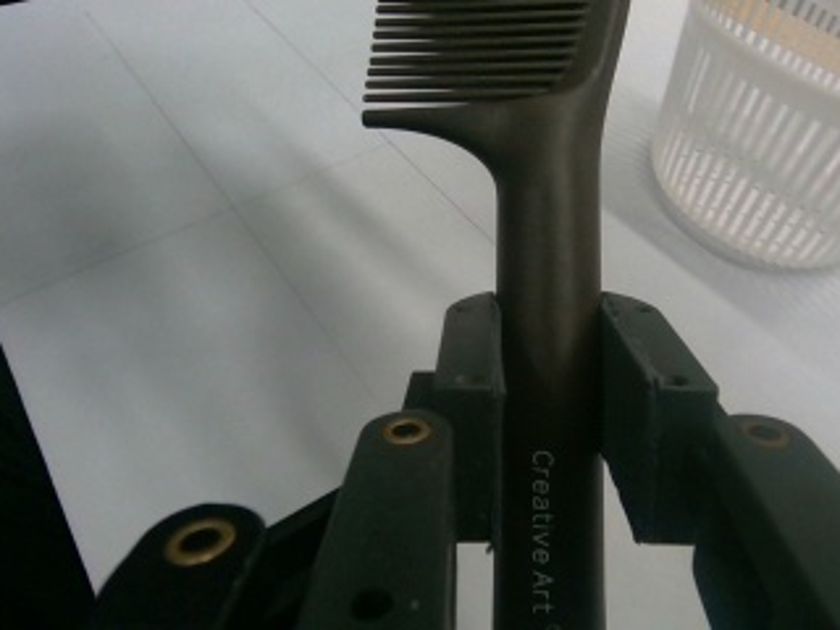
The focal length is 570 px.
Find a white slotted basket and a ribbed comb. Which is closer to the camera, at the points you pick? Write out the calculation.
White slotted basket: pixel (830, 103), depth ≈ 21.2 cm
Ribbed comb: pixel (463, 51), depth ≈ 9.1 cm
Comparison: 9.1 < 21.2
Answer: ribbed comb
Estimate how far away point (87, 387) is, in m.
0.222
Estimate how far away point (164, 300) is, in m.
0.248
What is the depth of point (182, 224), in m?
0.275
